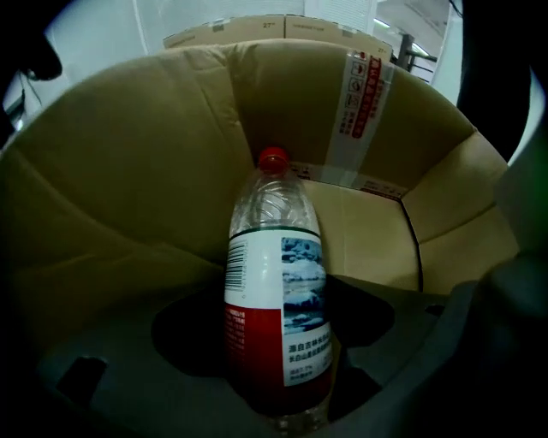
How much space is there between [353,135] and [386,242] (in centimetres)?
13.2

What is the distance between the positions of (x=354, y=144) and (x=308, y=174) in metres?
0.066

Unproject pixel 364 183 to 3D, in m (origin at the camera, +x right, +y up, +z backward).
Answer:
(0.117, 0.045, -0.149)

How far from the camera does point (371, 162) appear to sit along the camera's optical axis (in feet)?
0.401

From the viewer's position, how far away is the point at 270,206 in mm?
95

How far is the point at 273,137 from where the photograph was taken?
0.128m

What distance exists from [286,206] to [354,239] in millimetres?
100

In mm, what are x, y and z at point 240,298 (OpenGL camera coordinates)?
(-23, -52, -73)

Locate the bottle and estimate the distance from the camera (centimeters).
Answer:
(276, 299), 6.8 centimeters

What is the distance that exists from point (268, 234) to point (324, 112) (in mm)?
120

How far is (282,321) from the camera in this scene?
0.063m

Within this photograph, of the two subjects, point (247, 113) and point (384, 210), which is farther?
point (384, 210)

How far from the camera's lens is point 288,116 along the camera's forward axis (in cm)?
10.6

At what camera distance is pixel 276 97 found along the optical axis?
0.303 feet

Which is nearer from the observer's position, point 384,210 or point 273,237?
point 273,237

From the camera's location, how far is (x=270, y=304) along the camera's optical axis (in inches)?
2.63

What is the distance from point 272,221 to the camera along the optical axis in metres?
0.088

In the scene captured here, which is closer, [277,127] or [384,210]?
[277,127]
